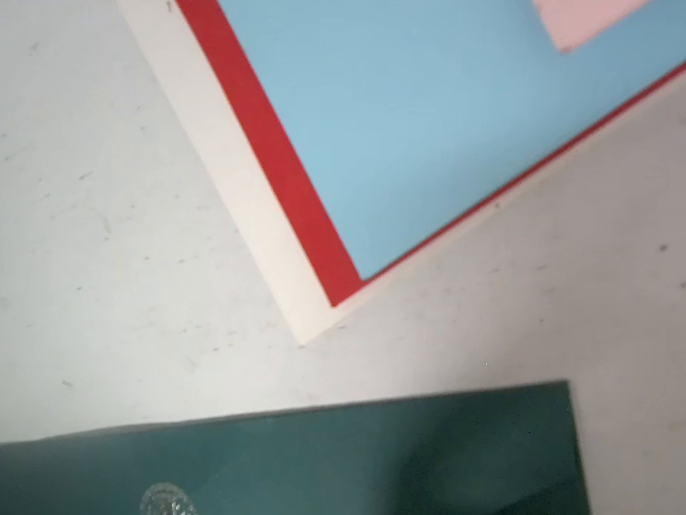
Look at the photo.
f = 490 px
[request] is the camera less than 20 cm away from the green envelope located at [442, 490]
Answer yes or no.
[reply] yes
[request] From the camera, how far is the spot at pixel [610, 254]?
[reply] 7.1 cm
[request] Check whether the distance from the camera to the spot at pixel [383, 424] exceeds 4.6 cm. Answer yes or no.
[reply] yes
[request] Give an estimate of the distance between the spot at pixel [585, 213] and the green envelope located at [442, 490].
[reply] 5.6 cm
